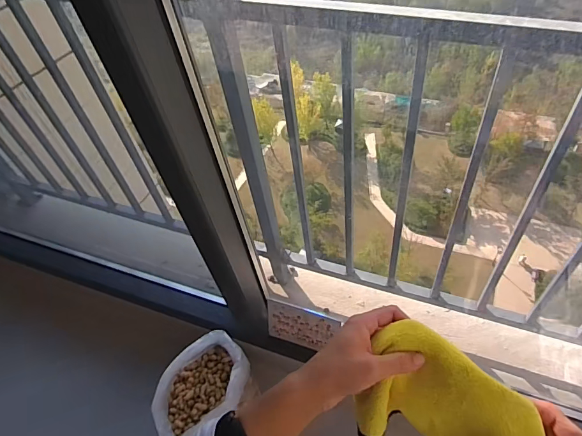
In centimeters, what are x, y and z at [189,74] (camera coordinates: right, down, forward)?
(-14.1, -20.2, 58.1)

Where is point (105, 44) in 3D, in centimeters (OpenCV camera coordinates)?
(-22.1, -20.8, 50.6)

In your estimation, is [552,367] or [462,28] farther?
[552,367]

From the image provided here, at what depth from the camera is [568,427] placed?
0.327 metres

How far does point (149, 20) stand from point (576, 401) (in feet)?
3.899

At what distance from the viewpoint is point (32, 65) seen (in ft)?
3.604

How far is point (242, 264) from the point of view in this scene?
34.29 inches

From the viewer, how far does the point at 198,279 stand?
4.331ft

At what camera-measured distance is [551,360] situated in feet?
3.274

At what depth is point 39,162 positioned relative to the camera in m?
1.403

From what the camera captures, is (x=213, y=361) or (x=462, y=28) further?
(x=213, y=361)

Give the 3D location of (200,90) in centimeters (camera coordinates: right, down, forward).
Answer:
(-13.2, -19.1, 61.3)

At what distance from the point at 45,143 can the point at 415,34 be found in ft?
4.166

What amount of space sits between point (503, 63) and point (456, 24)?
0.067 metres

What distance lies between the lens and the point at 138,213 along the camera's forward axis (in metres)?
1.373

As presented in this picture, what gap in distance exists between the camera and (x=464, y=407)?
323 mm

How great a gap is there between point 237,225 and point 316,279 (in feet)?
1.821

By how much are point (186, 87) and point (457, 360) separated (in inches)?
19.51

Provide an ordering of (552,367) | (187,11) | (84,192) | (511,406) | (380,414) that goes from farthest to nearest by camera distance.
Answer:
(84,192), (552,367), (187,11), (380,414), (511,406)

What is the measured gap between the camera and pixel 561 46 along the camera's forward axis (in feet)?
1.222

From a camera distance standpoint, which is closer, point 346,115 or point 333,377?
point 333,377

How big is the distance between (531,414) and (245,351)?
2.651 ft

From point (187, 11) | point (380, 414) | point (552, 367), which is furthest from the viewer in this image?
point (552, 367)
